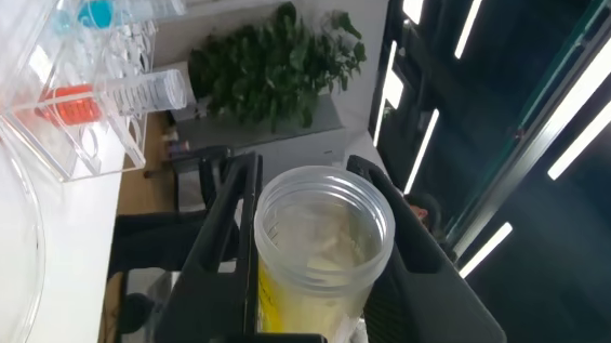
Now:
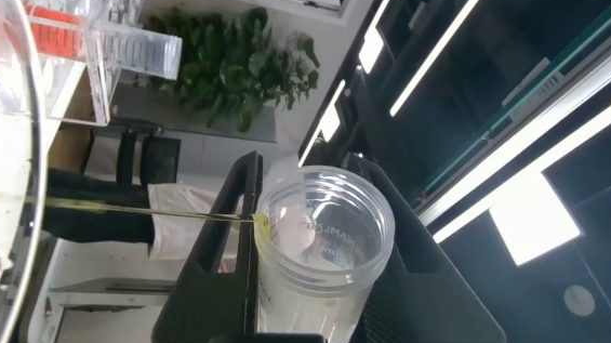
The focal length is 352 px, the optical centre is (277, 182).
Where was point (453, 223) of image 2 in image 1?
[568, 151]
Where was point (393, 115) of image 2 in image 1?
[459, 57]
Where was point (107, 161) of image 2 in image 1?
[194, 193]
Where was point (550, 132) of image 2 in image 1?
out of view
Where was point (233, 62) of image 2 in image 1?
[275, 64]
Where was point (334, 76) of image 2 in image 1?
[381, 40]
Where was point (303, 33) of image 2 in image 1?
[334, 10]
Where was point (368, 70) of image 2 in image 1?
[417, 21]
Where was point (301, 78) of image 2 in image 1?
[347, 55]
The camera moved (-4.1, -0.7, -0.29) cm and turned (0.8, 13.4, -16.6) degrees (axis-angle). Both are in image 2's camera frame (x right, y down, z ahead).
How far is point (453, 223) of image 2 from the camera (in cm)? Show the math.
Match in image 1: (568, 151)
Lens distortion: small
Corrected for the turn = (568, 151) rotated by (-0.8, -13.4, 16.6) degrees = (448, 222)
Disparity in x = 448 - 453 = -5 px, too small to triangulate
Depth by eye ≈ 354.4 cm
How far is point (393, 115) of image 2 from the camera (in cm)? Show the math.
Match in image 1: (459, 57)
Lens distortion: small
Corrected for the turn = (459, 57) rotated by (-0.8, -13.4, 16.6) degrees = (389, 114)
Disparity in x = 389 - 393 = -4 px, too small to triangulate
Depth by eye ≈ 456.0 cm
